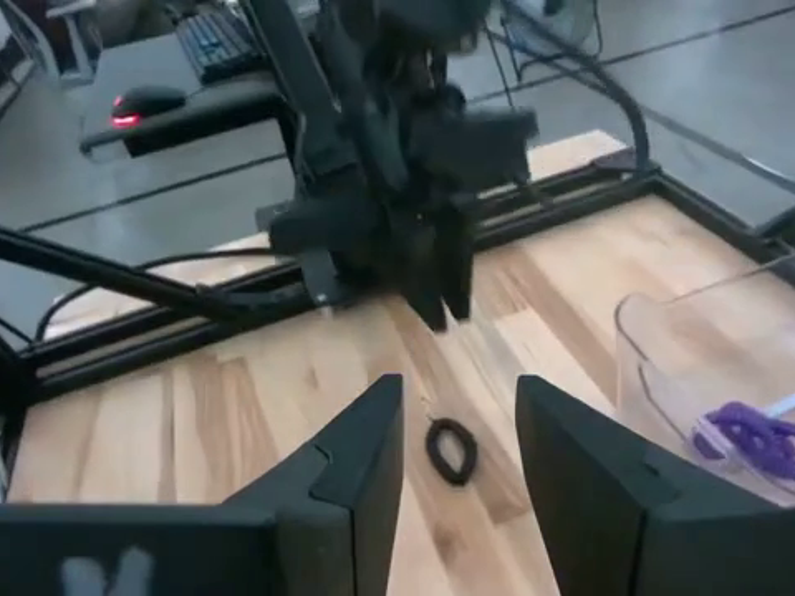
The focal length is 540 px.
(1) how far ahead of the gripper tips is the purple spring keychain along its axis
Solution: Along where the gripper points, the separation between its tips and the purple spring keychain is 222 mm.
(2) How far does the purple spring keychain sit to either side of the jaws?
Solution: The lateral offset of the purple spring keychain from the gripper fingertips is 236 mm to the right.
